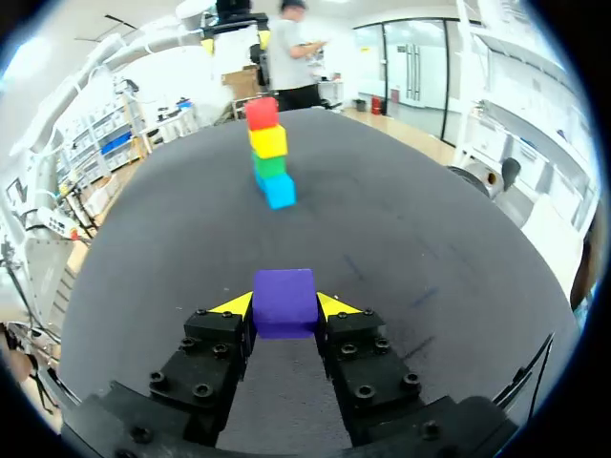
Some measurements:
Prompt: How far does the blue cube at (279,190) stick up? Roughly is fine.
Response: 0.03 m

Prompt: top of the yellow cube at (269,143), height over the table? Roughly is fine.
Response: 0.09 m

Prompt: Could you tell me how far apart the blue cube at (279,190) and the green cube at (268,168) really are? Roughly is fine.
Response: 0.03 m

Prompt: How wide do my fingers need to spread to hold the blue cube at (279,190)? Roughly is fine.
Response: 0.03 m

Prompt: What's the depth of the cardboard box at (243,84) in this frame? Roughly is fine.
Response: 3.19 m

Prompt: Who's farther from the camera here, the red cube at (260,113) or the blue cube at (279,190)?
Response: The blue cube

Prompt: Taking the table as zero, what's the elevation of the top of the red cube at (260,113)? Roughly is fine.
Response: 0.12 m

